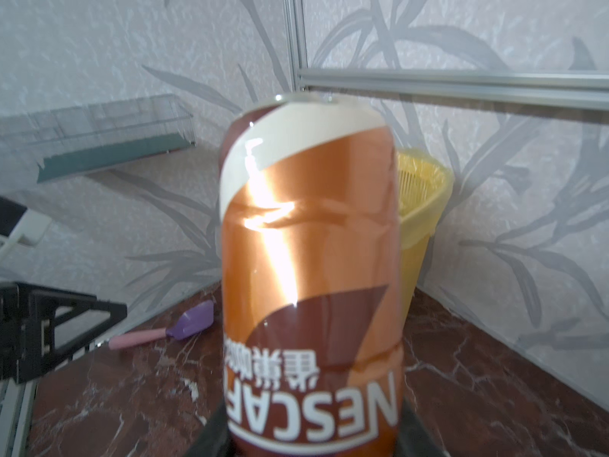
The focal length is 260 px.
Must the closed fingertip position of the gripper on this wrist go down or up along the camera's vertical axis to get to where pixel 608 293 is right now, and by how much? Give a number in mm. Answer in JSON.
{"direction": "down", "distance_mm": 30}

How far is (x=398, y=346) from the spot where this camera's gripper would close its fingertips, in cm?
4.3

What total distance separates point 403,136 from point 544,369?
0.445 meters

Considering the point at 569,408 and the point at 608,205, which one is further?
the point at 569,408

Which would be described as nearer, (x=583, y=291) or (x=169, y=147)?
(x=583, y=291)

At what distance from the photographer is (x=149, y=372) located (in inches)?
19.23

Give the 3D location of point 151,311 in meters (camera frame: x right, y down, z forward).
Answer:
(-0.399, 0.204, 0.681)

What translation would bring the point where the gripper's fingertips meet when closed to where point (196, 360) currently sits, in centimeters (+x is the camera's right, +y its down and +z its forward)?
(-20.7, 18.5, 40.2)

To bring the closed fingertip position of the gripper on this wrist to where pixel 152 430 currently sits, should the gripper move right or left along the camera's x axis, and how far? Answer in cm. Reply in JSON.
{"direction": "left", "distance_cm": 24.0}

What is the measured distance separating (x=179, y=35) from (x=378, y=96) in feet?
1.313

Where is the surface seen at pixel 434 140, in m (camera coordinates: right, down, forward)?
(0.232, -0.146, 0.451)

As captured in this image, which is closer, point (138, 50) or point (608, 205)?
point (608, 205)

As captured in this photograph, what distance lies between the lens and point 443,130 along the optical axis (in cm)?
43.2

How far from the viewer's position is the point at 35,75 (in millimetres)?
420

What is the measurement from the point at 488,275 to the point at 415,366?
205 mm

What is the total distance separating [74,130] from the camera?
46.8 cm

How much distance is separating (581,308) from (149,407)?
0.693 m

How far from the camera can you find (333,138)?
2.47 inches

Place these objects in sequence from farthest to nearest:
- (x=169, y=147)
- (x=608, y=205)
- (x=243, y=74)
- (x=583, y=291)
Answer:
(x=243, y=74) → (x=169, y=147) → (x=583, y=291) → (x=608, y=205)

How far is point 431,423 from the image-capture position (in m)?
0.371

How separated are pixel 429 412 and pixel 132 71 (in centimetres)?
74.1

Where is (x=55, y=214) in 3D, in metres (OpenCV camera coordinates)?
(-0.474, -0.024, 0.501)

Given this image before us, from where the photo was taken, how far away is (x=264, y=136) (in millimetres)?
63

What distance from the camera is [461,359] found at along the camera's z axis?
0.437 m

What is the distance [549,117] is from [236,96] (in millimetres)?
570

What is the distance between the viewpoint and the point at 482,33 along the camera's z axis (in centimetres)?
34.3

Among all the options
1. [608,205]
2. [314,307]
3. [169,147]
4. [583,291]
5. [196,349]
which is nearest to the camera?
[314,307]
